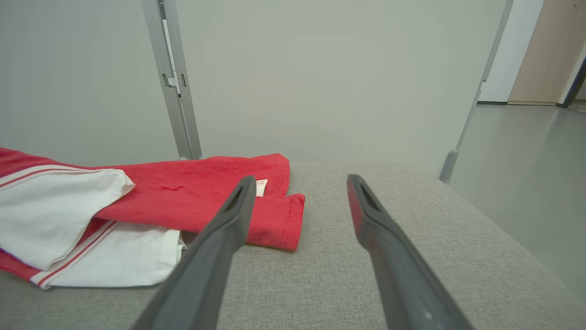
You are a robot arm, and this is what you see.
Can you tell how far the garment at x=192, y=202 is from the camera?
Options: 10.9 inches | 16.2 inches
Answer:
10.9 inches
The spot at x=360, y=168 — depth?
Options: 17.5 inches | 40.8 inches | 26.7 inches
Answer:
17.5 inches
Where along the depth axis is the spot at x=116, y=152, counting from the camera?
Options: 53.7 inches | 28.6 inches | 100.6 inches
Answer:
28.6 inches
